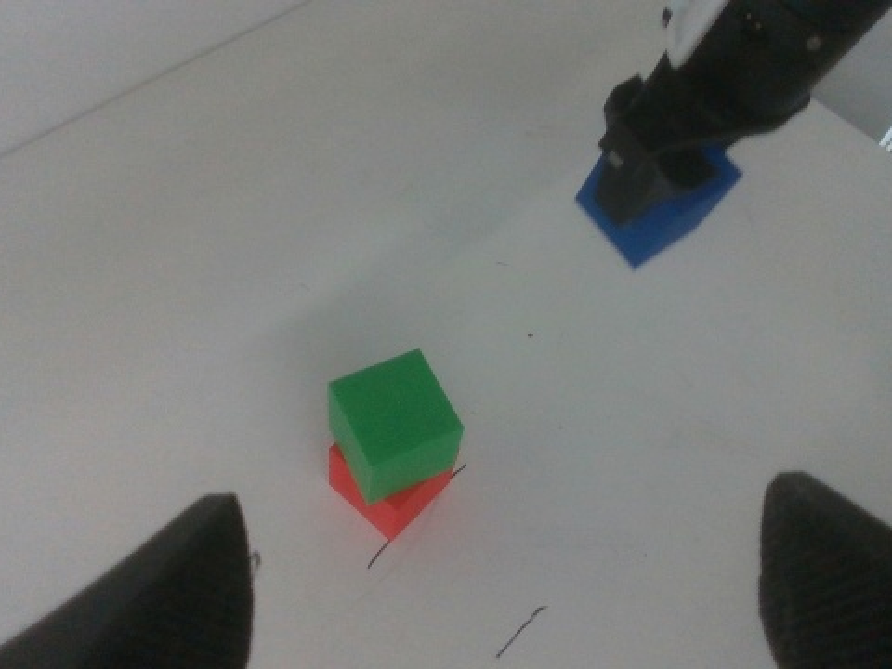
Input: how far till the fingertips are even with the green cube
Measure in cm.
Output: Counting only the direction the gripper points, the green cube is ahead of the jaw tips by 26.6cm.
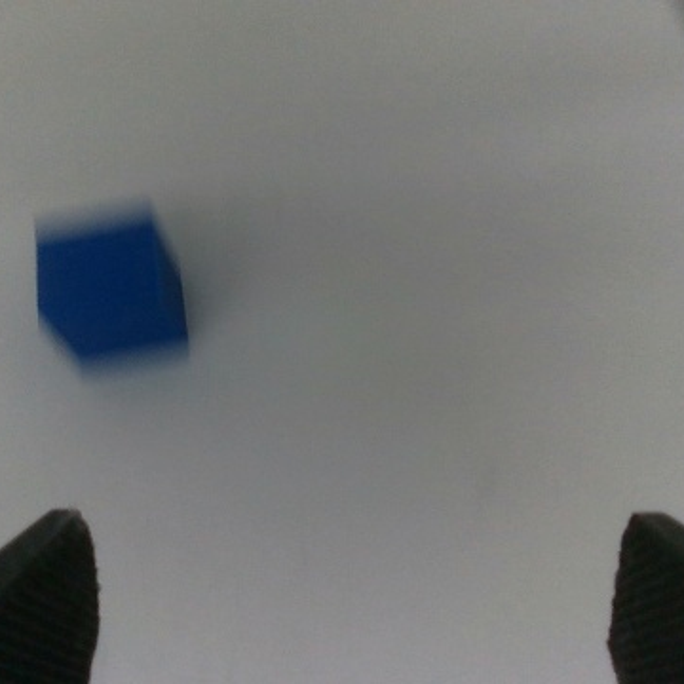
Input: how far till the fingertips are even with the blue cube
Measure in cm.
Output: Counting only the direction the gripper points, the blue cube is ahead of the jaw tips by 23.2cm.
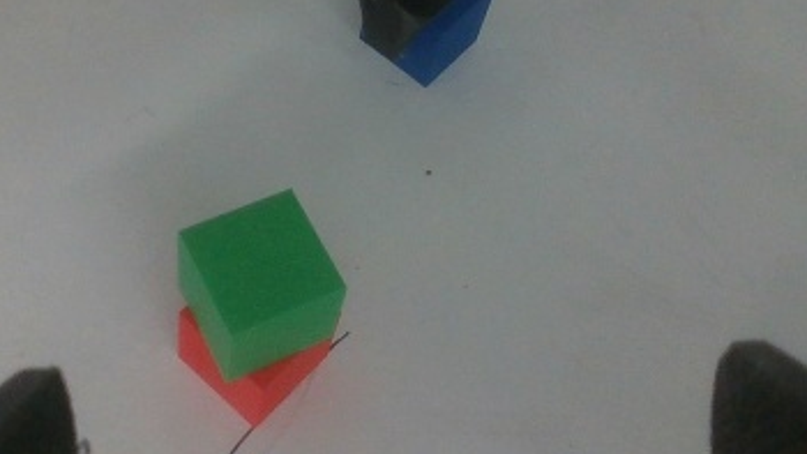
Input: how far till the fingertips are even with the green cube
Measure in cm.
Output: Counting only the direction the gripper points, the green cube is ahead of the jaw tips by 26.5cm.
